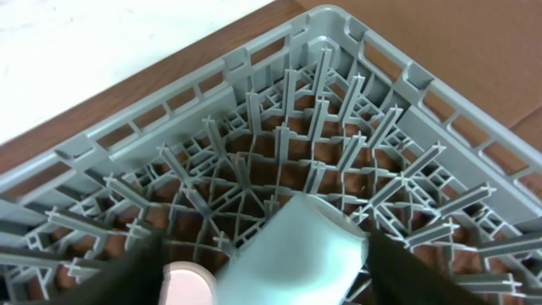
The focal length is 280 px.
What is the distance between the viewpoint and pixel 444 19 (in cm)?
35.6

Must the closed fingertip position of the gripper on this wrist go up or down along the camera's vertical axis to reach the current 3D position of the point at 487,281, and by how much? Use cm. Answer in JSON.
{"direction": "down", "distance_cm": 7.4}

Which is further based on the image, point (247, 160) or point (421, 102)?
point (247, 160)

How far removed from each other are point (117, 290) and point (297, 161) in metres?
0.285

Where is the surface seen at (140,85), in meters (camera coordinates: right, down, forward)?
(-0.192, -0.097, 0.409)

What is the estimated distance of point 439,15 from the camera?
0.358m

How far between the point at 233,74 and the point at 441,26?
0.282 metres

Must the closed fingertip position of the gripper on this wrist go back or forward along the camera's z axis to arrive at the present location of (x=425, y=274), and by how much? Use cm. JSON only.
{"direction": "back", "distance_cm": 2.5}

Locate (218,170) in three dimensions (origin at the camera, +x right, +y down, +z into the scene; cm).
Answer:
(-6.0, 2.4, 33.5)

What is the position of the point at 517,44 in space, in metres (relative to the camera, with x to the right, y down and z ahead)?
(0.287, -0.123, 0.314)

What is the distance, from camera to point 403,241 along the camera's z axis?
0.945 feet

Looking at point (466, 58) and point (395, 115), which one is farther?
point (466, 58)

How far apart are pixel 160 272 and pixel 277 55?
0.304 metres

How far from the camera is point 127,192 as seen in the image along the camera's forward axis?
0.295 meters

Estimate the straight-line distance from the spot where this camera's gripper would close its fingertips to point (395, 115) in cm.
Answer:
24.2

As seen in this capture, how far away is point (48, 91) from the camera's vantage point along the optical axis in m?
0.354

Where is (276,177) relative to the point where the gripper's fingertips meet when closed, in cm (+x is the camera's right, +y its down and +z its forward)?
(1.0, -0.3, 24.3)

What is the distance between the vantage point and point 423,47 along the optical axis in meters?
0.369

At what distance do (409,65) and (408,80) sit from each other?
1.6 centimetres

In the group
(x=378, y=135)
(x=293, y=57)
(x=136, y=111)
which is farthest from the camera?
(x=293, y=57)

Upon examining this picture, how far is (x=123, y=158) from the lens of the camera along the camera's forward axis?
31.3 cm

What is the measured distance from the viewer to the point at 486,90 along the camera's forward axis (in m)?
0.331

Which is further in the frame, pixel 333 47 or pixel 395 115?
pixel 333 47

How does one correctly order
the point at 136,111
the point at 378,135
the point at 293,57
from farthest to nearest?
the point at 293,57 → the point at 378,135 → the point at 136,111

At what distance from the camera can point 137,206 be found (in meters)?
0.316

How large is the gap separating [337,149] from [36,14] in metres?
0.369

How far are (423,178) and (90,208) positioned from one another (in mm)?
391
